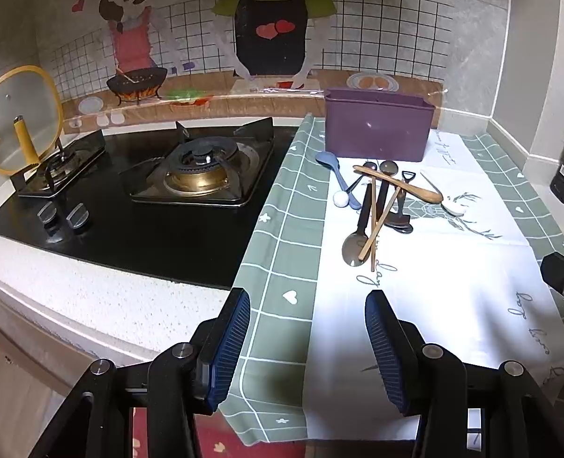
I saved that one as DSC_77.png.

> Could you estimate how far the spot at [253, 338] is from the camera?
24.0 centimetres.
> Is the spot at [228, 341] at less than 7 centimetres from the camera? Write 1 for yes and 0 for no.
0
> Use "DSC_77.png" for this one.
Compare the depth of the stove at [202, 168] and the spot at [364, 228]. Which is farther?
The stove at [202, 168].
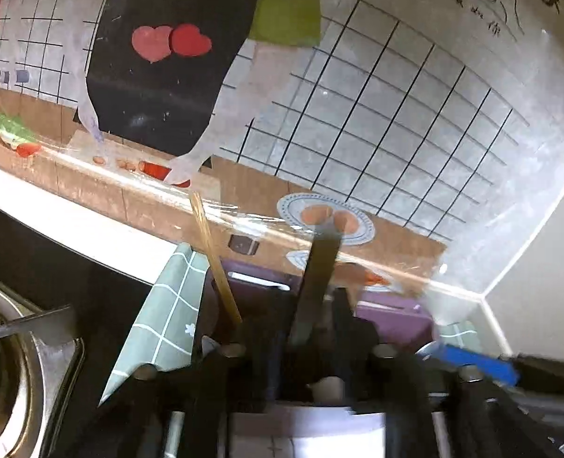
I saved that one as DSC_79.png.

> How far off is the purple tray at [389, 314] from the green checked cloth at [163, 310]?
19.6 centimetres.
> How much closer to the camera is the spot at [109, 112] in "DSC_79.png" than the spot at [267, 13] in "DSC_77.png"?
24.7 centimetres.
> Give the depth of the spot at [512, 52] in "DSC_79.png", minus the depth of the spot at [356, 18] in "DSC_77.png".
-28.8 centimetres.
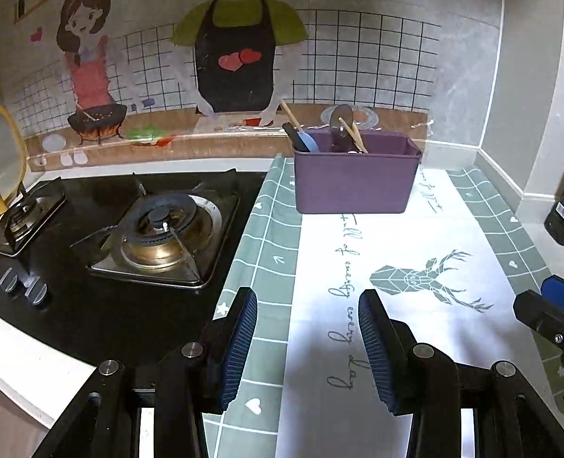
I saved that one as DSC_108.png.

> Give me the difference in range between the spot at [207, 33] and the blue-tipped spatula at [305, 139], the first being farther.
8.5 centimetres.
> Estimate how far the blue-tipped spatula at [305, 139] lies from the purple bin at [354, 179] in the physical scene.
9.3 centimetres.
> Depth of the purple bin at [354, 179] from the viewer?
40.1 centimetres.
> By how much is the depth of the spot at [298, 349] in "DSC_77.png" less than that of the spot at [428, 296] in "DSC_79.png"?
13.6 centimetres.
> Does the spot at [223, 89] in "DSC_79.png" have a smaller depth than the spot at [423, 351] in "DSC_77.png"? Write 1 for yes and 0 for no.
0
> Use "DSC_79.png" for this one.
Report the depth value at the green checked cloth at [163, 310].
24.1 centimetres.
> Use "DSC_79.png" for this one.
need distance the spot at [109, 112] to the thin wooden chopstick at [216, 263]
23.4 centimetres.
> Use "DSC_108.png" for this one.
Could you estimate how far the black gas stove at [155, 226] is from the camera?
38.4 centimetres.
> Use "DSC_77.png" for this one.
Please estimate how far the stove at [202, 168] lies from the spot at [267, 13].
39.4 centimetres.
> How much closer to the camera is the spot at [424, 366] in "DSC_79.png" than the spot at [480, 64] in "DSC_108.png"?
34.1 centimetres.
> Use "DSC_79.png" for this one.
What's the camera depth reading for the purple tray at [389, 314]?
21.2 centimetres.
